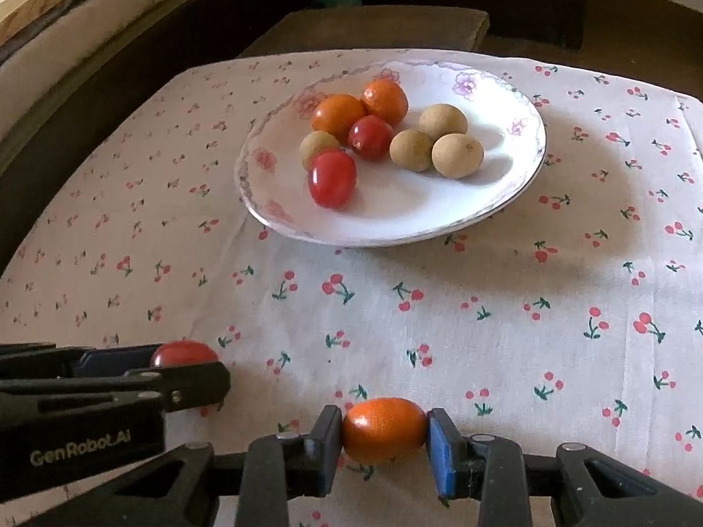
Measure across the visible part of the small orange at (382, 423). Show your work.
Physical size ≈ 2.1 cm
Opposite edges: (376, 398), (391, 459)
Apparent size = √((391 − 376)² + (459 − 398)²) = 63 px
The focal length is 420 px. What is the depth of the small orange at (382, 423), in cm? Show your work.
Depth = focal length × physical size ÷ apparent size = 420 × 2.1 ÷ 63 = 14.0 cm
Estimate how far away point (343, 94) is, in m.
0.277
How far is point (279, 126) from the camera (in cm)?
26.1
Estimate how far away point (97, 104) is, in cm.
34.8
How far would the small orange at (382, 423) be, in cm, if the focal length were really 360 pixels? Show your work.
Depth = focal length × physical size ÷ apparent size = 360 × 2.1 ÷ 63 = 12.0 cm
